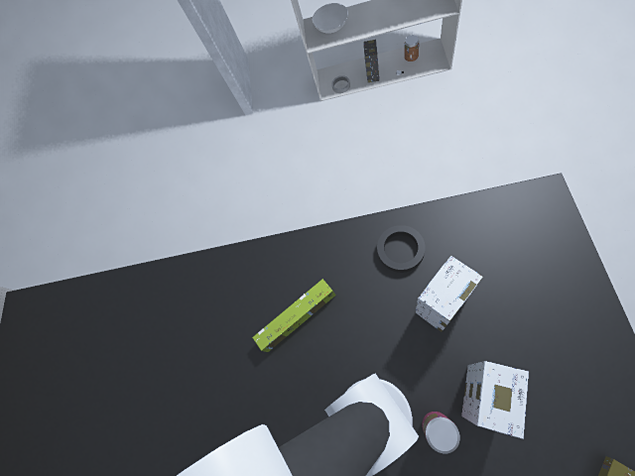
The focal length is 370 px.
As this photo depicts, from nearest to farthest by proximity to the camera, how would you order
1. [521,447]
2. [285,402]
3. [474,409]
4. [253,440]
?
[253,440], [474,409], [521,447], [285,402]

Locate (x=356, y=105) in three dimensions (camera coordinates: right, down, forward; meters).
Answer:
(0.198, -0.668, 1.876)

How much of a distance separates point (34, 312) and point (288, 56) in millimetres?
1747

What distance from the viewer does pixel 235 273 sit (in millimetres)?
932

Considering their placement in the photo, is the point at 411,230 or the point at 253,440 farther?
the point at 411,230

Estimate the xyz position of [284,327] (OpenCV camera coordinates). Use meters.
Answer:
(-0.072, 0.196, 0.810)

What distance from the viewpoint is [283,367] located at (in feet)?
2.709

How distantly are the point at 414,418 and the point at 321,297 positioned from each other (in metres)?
0.303

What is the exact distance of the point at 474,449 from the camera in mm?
698

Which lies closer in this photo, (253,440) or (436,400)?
(253,440)

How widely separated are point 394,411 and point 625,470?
1.317ft

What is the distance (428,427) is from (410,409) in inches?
4.18

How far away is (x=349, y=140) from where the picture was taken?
5.943ft

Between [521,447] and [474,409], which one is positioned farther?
[521,447]

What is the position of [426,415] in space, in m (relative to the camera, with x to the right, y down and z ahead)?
(0.212, 0.346, 0.727)

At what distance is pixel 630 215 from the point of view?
4.665ft

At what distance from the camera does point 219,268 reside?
94.6cm

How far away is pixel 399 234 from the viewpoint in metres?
0.872

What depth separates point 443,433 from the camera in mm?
603

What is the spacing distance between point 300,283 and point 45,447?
2.344 ft

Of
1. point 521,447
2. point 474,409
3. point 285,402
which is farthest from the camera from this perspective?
point 285,402

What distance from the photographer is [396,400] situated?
28.49 inches

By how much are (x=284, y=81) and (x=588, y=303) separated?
1779 mm
